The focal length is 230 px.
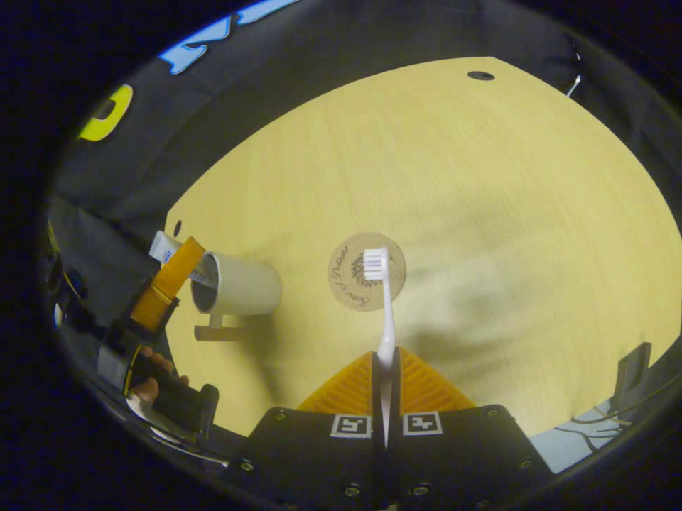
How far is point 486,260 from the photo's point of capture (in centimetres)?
21.2

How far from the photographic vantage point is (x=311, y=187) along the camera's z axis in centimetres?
33.6

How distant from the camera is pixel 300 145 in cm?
38.0

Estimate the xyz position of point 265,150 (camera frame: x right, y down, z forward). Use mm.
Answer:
(-165, -250, 430)

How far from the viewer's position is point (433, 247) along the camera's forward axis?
24.0cm

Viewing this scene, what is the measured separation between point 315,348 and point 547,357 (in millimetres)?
273

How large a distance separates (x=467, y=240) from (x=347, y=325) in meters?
0.171

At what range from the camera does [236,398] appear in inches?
11.89

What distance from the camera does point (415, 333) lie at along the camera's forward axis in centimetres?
22.3

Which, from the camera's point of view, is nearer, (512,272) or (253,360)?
(512,272)

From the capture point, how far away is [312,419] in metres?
0.065

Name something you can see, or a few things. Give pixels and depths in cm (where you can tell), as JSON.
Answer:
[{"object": "cup", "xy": [242, 286], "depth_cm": 24.5}, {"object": "coaster", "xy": [364, 273]}, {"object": "counter", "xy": [498, 212], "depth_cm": 21.8}, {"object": "toothbrush", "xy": [388, 323], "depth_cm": 14.7}]

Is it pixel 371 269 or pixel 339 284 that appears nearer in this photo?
pixel 371 269

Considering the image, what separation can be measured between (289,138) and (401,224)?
1.038ft

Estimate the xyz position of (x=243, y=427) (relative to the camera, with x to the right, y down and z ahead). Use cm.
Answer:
(-20.2, 34.3, 28.4)

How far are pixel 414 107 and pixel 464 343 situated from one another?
38.7 centimetres

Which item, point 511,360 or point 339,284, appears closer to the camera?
point 511,360

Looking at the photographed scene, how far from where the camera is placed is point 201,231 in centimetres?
46.8
